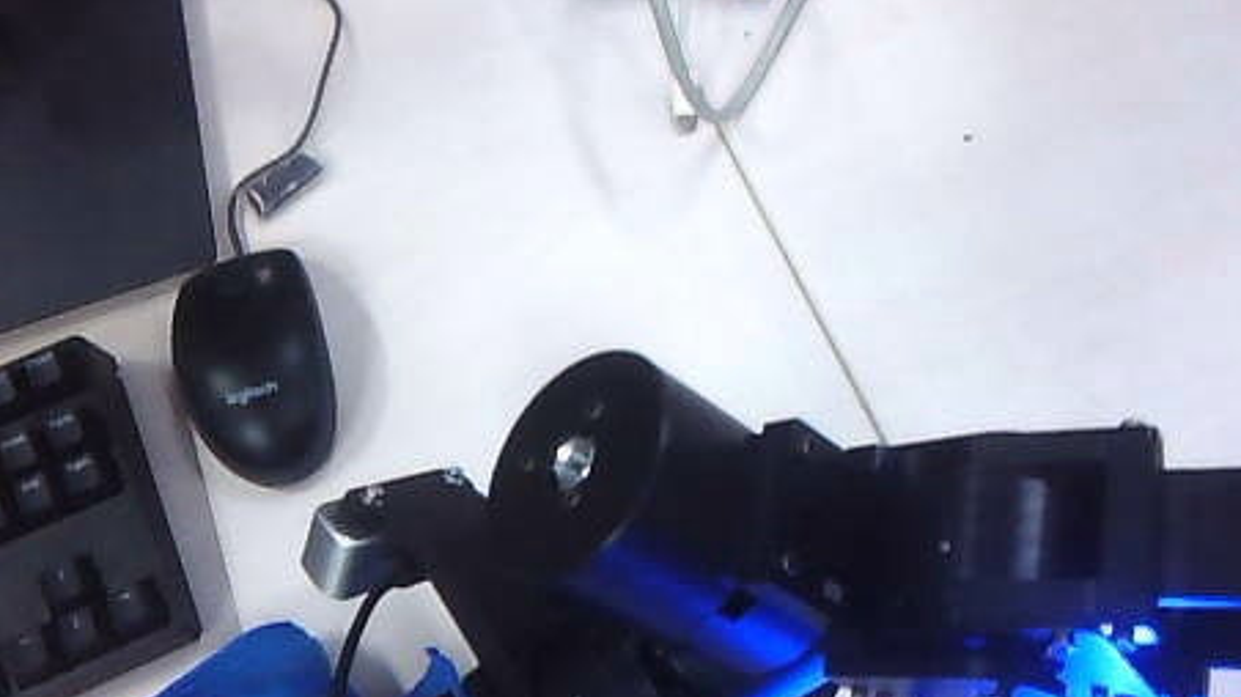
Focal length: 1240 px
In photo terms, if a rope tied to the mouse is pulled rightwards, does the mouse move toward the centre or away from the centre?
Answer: toward the centre
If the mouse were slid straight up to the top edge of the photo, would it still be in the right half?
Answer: no
